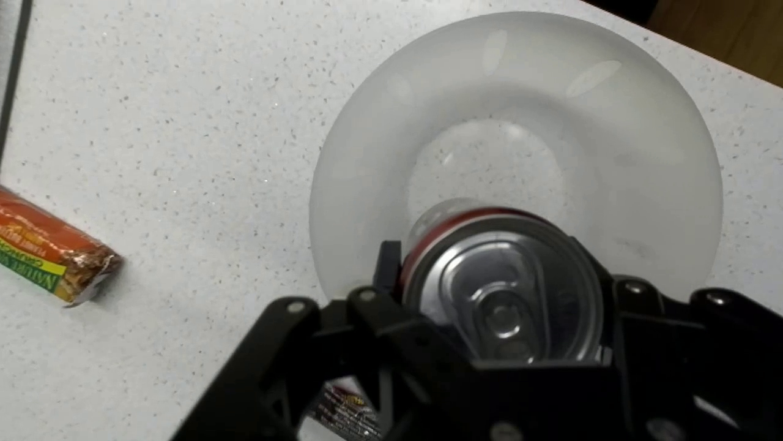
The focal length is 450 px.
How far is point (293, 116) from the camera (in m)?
0.301
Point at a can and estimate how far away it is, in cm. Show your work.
Pixel: (498, 276)
Opposite edges: (401, 272), (600, 288)
Size in the image = √((600 − 401)² + (288 − 272)²) = 200 px
Physical size ≈ 6.0 cm
Distance from the camera = focal length × physical size ÷ size in the image = 450 × 6.0 ÷ 200 = 13.5 cm
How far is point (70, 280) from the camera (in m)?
0.310
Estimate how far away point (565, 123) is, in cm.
28.8
